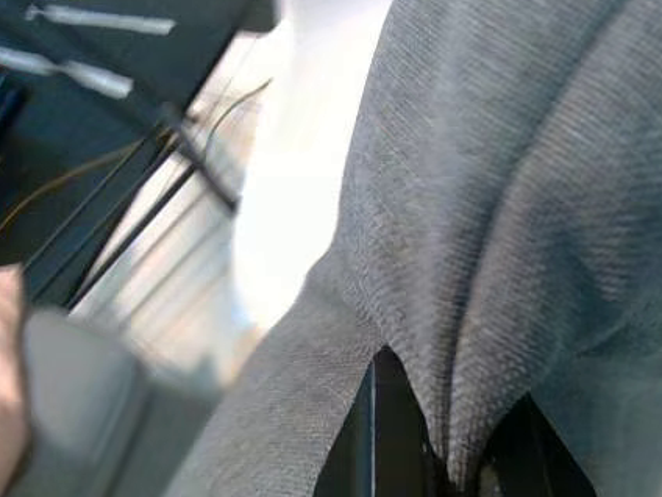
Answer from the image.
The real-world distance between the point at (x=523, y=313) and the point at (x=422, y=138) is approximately 3 centimeters.
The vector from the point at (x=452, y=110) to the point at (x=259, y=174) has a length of 64 centimeters.
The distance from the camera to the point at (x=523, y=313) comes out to 7 centimeters.
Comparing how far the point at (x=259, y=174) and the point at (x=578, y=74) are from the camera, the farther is the point at (x=259, y=174).
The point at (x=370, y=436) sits 7 centimeters from the camera.
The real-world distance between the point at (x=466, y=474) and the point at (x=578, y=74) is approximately 5 centimeters.
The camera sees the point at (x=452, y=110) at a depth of 8 centimeters.
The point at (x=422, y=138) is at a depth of 8 centimeters.
